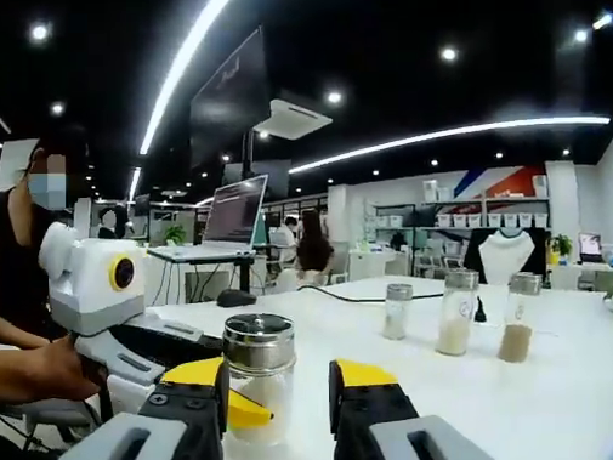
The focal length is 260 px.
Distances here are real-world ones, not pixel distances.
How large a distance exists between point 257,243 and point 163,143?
3.642 m

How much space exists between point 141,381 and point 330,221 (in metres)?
5.748

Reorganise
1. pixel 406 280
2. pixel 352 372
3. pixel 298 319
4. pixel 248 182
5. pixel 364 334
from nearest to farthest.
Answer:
pixel 352 372 < pixel 364 334 < pixel 298 319 < pixel 248 182 < pixel 406 280

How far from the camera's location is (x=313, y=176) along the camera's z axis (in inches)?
231.20

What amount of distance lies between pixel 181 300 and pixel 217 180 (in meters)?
3.661

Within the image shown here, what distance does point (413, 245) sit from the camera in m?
3.624

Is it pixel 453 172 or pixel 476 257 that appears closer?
pixel 476 257

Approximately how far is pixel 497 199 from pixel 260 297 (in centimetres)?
500.8

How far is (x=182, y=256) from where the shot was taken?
58.2 centimetres

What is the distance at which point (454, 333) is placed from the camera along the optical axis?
0.297 metres

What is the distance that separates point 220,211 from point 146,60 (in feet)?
8.293

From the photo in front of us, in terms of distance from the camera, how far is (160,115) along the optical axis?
2.826 metres

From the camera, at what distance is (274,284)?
2255mm

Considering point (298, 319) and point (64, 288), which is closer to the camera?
point (64, 288)

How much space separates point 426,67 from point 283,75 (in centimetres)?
168.8

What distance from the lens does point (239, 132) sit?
73.8 centimetres

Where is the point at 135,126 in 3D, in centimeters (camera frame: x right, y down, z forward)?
(-279.9, -180.7, 335.4)

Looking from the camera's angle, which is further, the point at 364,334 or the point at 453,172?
the point at 453,172

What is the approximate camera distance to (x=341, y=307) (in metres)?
0.594

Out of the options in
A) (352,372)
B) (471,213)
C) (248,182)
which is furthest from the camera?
(471,213)

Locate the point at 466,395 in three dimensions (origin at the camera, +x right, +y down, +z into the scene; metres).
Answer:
(0.179, 0.170, 0.192)

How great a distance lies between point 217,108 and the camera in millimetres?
829

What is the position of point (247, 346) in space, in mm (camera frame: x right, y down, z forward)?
(-32, 65, 129)
